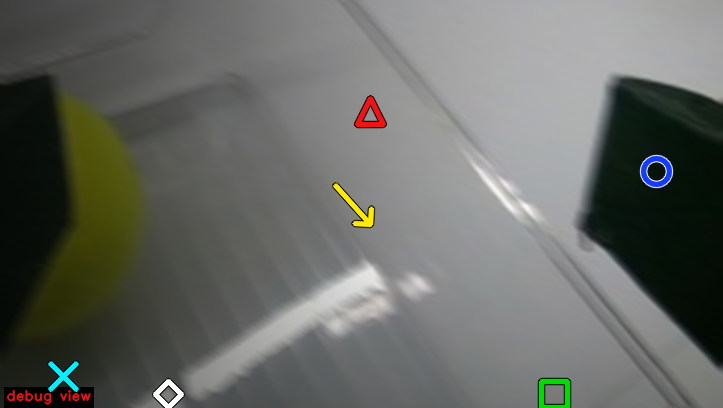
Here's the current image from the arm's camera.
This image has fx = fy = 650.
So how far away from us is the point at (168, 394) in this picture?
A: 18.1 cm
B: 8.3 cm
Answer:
A
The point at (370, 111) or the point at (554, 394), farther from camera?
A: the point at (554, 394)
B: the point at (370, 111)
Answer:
B
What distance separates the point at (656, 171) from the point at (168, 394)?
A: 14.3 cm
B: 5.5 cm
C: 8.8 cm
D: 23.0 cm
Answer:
A
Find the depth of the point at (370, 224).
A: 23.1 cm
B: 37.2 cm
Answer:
A
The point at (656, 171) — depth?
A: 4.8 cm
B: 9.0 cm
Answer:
B
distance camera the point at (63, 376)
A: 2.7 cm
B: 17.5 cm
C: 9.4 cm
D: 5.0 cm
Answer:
B
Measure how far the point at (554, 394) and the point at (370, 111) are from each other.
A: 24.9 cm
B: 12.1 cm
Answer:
B
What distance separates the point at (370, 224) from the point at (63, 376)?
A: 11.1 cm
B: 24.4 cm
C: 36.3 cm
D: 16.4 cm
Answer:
A
